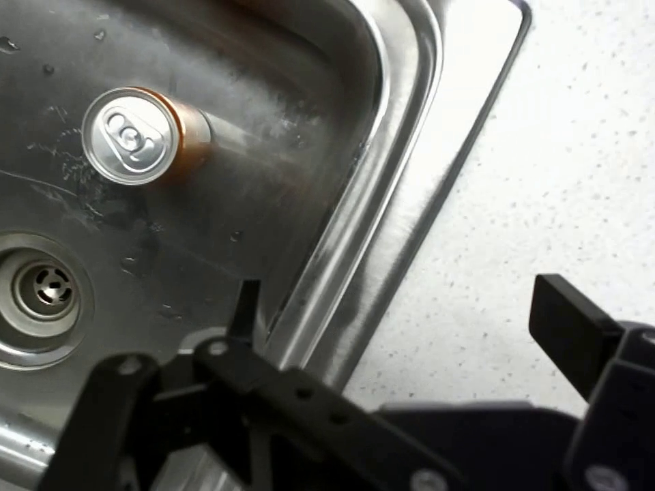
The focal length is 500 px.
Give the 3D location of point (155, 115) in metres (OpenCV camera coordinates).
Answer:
(-0.095, -0.072, 0.273)

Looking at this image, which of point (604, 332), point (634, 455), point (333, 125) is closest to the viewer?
point (634, 455)

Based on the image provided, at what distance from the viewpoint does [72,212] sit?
0.382 metres

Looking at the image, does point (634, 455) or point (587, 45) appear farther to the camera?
point (587, 45)

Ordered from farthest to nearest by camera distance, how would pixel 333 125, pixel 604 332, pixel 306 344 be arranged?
pixel 333 125 > pixel 306 344 > pixel 604 332

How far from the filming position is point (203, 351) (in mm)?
112

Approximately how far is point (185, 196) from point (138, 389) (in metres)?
0.300

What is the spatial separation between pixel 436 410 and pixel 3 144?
39.1 centimetres

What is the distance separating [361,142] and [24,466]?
0.378 metres

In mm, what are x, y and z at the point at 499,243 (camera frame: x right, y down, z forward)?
(95, -1, 283)

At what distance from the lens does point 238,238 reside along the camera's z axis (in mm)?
388

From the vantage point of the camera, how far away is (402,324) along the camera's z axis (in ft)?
0.931

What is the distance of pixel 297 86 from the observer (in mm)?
363

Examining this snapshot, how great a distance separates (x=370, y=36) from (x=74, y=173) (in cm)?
24.9

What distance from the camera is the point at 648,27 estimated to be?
0.886 feet

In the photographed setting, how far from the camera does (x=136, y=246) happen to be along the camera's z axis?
1.277ft

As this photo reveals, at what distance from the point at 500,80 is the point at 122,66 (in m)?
0.261

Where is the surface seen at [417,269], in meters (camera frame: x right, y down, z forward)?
(0.050, 0.013, 0.281)

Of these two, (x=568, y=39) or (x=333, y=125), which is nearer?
(x=568, y=39)

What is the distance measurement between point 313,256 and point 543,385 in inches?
6.08

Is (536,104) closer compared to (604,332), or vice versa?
(604,332)

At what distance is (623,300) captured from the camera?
29.5cm

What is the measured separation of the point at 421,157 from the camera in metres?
0.267
